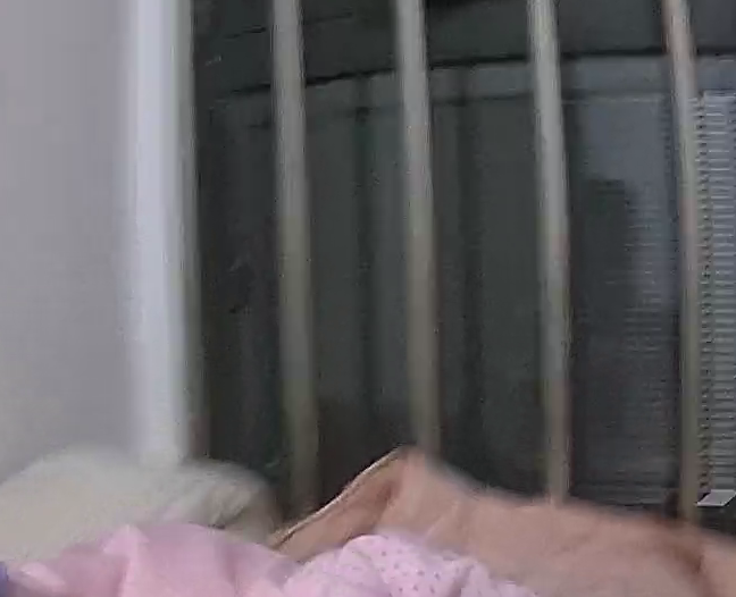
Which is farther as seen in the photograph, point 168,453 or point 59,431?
point 168,453

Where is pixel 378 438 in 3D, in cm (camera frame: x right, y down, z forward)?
(1.2, 15.0, 89.7)

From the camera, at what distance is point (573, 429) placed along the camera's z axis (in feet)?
2.652

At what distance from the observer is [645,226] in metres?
0.805

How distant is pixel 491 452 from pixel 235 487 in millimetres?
301

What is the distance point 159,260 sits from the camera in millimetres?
1029

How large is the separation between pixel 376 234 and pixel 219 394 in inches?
10.69

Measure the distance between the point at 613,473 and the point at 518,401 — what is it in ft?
0.399

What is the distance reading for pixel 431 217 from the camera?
0.821 meters

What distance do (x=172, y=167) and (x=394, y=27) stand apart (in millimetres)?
324

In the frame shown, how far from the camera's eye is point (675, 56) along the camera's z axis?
75.3 cm

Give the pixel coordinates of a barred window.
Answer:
[694,146]

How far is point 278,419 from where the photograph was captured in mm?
951

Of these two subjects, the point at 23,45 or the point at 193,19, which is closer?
the point at 23,45

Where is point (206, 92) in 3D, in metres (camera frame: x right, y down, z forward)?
(-0.195, -0.257, 1.004)

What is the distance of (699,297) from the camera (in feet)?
2.458

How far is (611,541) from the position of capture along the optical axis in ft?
2.457

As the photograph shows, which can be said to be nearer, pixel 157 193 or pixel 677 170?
pixel 677 170
